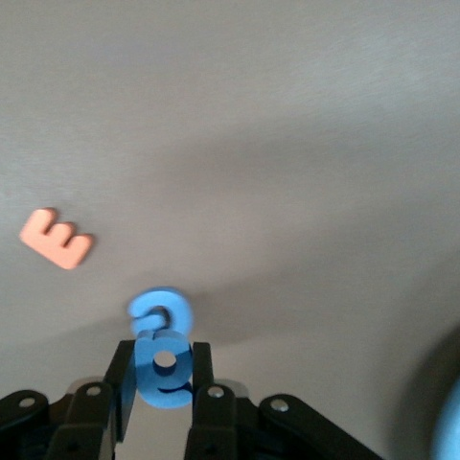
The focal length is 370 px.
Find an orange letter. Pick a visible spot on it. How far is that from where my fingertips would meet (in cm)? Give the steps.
Where the fingertips would meet: at (163, 374), depth ≈ 16.4 cm
Orange letter: at (48, 239), depth ≈ 19.0 cm
Ahead = object depth - fingertip depth = 19.0 - 16.4 = 2.6 cm
Right of the fingertips ≈ -6.1 cm
Down from the fingertips ≈ -6.0 cm
Total distance = √(ahead² + right² + down²) = √(2.6² + (-6.1)² + (-6.0)²) = 8.9 cm
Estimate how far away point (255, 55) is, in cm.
18.3
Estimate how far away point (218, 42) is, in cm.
18.2
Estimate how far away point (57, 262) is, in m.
0.192
